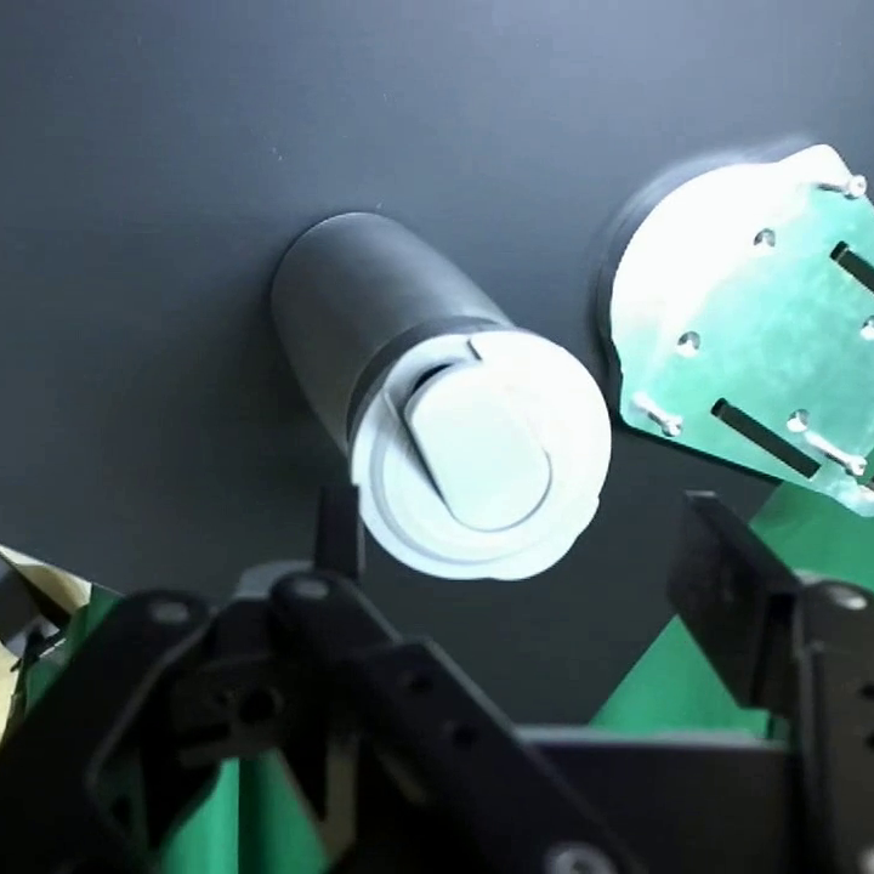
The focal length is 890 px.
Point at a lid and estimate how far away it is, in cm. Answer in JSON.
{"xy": [482, 426], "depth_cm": 27.3}
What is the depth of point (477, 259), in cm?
50.7
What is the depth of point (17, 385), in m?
0.482
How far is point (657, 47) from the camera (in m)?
0.483
